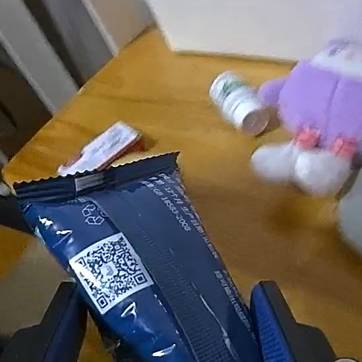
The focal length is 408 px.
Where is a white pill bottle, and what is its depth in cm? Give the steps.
Location: (239, 101)
Endpoints: (224, 119), (254, 89)
Span in pixels = √((254 - 224)² + (119 - 89)²) = 42 px
Actual span ≈ 3.3 cm
Depth = focal length × actual span / span in pixels = 408 × 3.3 / 42 = 32.1 cm
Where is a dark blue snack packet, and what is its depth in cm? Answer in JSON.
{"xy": [157, 315], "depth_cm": 10.0}
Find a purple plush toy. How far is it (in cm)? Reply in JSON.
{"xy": [349, 110], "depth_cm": 21.9}
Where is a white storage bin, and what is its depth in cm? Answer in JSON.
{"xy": [303, 18], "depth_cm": 32.0}
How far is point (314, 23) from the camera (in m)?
0.317
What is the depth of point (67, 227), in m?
0.109
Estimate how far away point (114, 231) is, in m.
0.109
